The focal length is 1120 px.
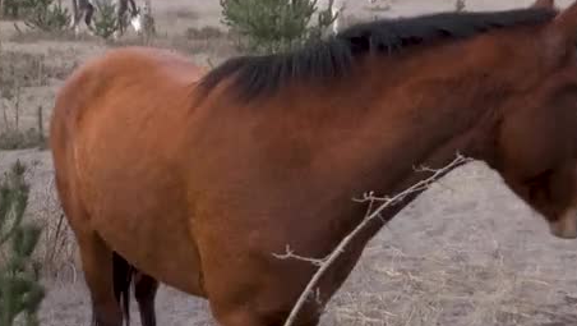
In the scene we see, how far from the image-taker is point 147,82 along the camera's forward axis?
4279 millimetres

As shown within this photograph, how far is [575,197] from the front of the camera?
3.17 meters

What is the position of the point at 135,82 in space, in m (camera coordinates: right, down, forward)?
(-0.59, -0.31, 4.36)

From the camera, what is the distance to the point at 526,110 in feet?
10.1

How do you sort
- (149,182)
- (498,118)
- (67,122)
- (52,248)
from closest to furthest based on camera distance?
1. (498,118)
2. (149,182)
3. (67,122)
4. (52,248)

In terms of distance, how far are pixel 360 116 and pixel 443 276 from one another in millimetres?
3354

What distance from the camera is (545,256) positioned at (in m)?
7.13

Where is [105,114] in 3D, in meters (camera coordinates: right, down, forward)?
(-0.70, -0.19, 4.27)

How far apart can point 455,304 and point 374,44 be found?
10.0 feet

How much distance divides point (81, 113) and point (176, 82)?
637mm

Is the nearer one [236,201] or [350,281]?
[236,201]

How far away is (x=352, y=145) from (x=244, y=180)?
1.11 ft

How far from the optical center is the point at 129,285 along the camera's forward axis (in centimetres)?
499

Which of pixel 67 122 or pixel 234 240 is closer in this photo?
pixel 234 240

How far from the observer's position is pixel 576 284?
21.7 feet

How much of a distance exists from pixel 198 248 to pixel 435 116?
89cm

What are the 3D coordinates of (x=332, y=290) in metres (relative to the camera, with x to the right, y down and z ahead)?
(0.14, 0.39, 3.46)

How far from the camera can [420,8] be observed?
2858 centimetres

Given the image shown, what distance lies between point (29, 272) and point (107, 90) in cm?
87

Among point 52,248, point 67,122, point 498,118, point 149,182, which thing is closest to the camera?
point 498,118

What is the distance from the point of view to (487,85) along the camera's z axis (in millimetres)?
3127

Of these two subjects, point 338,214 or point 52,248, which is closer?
point 338,214

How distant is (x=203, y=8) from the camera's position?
29.0m
